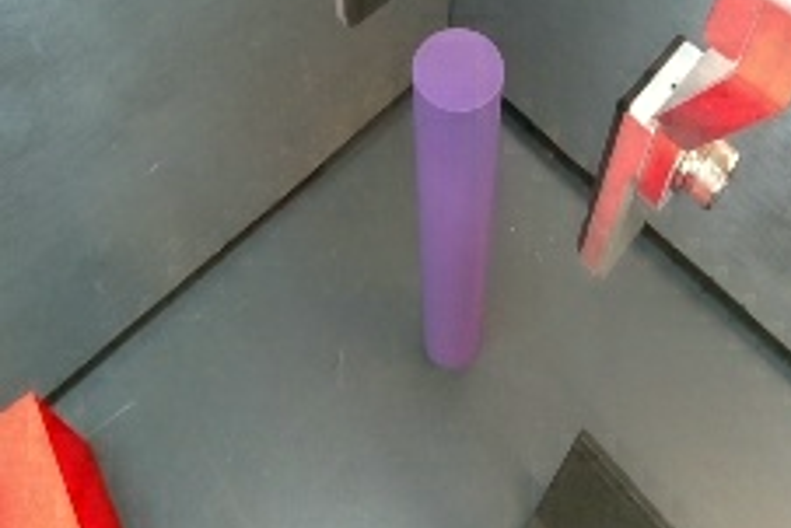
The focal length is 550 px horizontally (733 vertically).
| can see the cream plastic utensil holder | N |
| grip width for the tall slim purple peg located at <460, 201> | 0.031 m |
